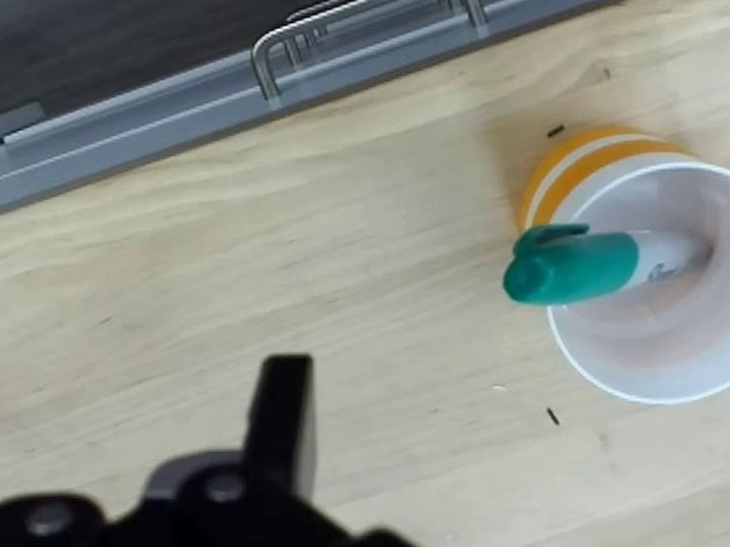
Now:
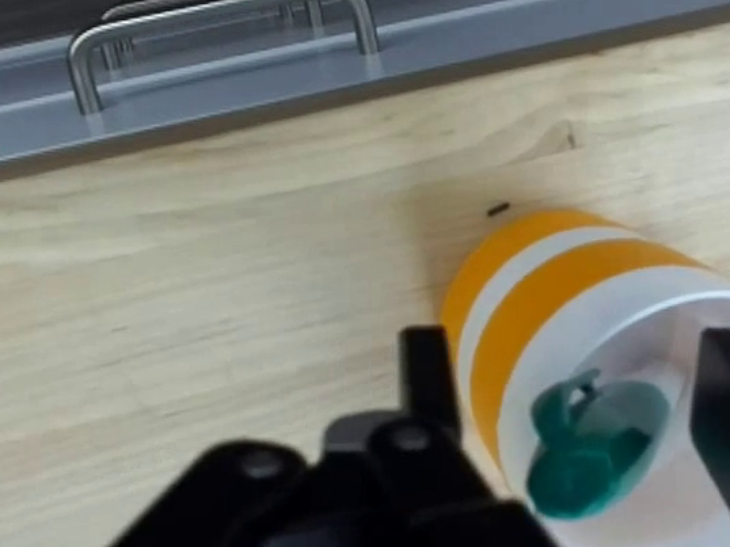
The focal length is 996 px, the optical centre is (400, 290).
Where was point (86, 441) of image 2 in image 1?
[275, 323]
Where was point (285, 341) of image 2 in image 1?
[406, 243]
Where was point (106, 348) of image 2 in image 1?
[282, 255]
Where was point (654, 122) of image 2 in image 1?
[674, 51]
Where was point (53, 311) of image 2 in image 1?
[245, 232]
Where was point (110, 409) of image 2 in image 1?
[289, 299]
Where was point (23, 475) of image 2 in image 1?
[236, 349]
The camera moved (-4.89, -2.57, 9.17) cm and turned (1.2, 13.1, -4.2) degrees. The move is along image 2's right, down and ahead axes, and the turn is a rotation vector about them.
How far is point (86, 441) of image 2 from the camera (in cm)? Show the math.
Match in image 1: (275, 323)
Lens distortion: small
Corrected for the turn = (275, 323) rotated by (-1.2, -13.1, 4.2) degrees = (29, 328)
Parallax in y = 328 - 441 = -113 px
Pixels from centre = 328 - 290 = 38 px
Depth = (focal length * move down - pixels from centre * move ahead) / parallax = (996 * (-2.57) - 38 * 9.17) / (-113) = (-2559.72 - 348.46) / (-113) = -2908.18 / (-113) = 25.7 cm
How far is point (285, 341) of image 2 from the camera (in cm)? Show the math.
Match in image 1: (406, 243)
Lens distortion: small
Corrected for the turn = (406, 243) rotated by (-1.2, -13.1, 4.2) degrees = (178, 255)
Parallax in x = 178 - 285 = -107 px
Pixels from centre = 178 - 400 = -222 px
Depth = (focal length * move right - pixels from centre * move ahead) / parallax = (996 * (-4.89) - (-222) * 9.17) / (-107) = (-4870.44 - (-2035.74)) / (-107) = -2834.7 / (-107) = 26.5 cm
